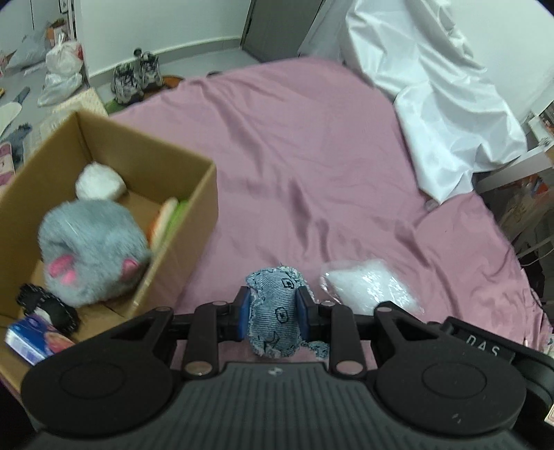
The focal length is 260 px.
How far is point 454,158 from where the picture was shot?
0.46 m

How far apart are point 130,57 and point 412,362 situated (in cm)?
140.3

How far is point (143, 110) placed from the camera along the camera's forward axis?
287 millimetres

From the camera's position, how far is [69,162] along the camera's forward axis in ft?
0.58

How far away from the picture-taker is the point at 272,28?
3.455 ft

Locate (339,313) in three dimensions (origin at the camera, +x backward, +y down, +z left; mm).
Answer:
(-93, 31, -25)

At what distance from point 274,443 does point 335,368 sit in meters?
0.03

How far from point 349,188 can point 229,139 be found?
15.8 centimetres

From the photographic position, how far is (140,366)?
0.189 ft

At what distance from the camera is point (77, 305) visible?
0.14m

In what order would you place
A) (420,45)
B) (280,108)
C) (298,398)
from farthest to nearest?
1. (420,45)
2. (280,108)
3. (298,398)

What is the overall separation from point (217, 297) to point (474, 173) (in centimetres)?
61.7

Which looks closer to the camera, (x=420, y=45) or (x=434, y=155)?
(x=434, y=155)

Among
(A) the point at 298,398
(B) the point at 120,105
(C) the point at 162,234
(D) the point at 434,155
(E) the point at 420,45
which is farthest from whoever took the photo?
(B) the point at 120,105

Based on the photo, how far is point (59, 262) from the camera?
0.476 ft

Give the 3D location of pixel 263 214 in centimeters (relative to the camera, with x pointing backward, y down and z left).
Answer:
(-26.0, -1.7, 1.1)

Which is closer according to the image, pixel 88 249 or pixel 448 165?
pixel 88 249

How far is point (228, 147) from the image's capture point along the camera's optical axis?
0.29 metres

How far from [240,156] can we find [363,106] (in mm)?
273

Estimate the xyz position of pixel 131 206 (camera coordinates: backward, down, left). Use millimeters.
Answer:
(-225, -25, 141)

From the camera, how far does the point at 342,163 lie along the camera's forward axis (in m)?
0.32

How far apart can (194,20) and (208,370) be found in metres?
1.46

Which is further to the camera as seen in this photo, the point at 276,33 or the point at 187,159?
the point at 276,33
